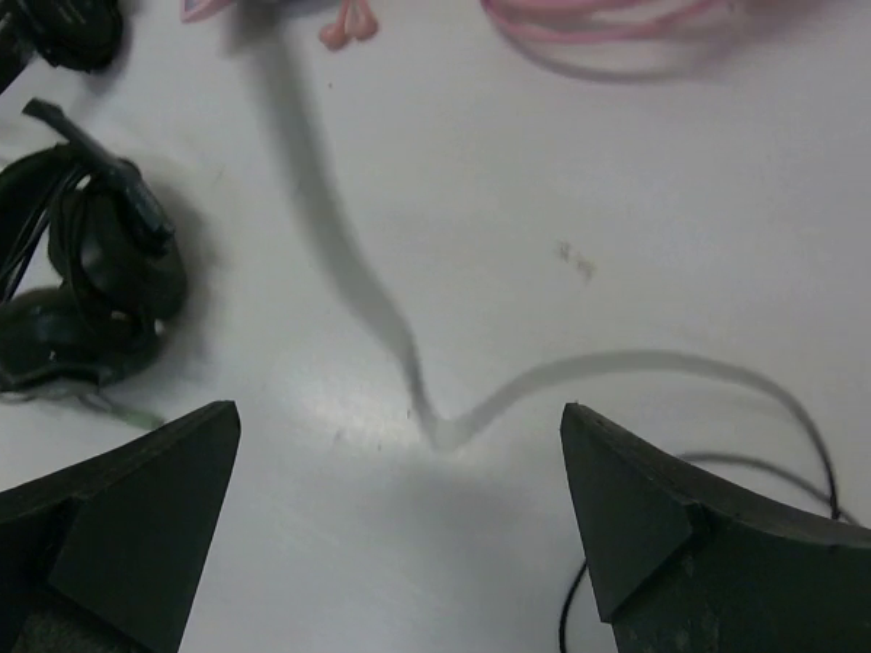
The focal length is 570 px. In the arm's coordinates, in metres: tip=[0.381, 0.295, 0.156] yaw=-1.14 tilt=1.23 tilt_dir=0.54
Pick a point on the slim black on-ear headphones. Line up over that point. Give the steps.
Slim black on-ear headphones: pixel (90, 333)
Where the gripper would land: (497, 477)
Offset right in the image ≈ -0.193 m
Offset up in the image ≈ 0.071 m
Image right, in the arm's axes = (cos(yaw), sin(yaw)) = (cos(-1.14), sin(-1.14)) = (0.418, -0.909)
Image up, in the arm's axes = (-sin(yaw), cos(yaw)) = (0.909, 0.418)
Move = offset right × image right + offset up × image up = -0.193 × (0.418, -0.909) + 0.071 × (0.909, 0.418) = (-0.016, 0.205) m
Goal = tip + move = (0.381, 0.295) + (-0.016, 0.205) = (0.365, 0.500) m
Distance to move = √((-0.016)² + 0.205²) = 0.206 m
Lined up to begin with (within 0.02 m)? 0.206 ≥ 0.02, so no
